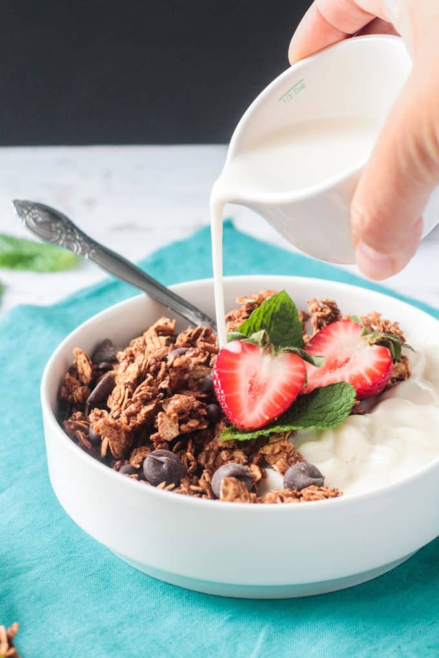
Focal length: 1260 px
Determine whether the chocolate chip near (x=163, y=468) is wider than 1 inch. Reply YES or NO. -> NO.
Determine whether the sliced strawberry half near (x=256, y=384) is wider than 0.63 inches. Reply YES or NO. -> YES.
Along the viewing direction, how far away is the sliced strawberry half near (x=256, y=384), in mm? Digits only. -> 414
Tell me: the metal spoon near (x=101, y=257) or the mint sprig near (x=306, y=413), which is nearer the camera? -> mint sprig
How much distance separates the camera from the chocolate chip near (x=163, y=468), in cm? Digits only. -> 39.4
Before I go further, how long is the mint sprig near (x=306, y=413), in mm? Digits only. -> 46
